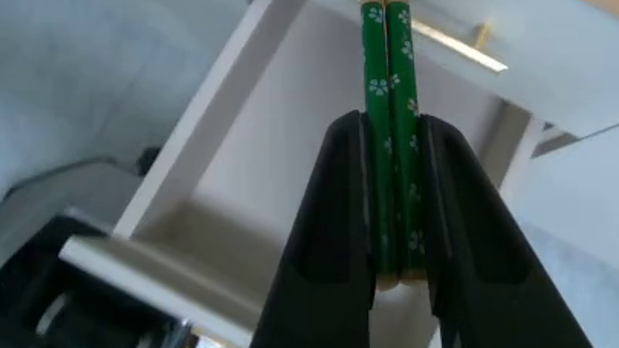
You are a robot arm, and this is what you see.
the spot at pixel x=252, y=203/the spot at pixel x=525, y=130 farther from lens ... spot at pixel x=252, y=203
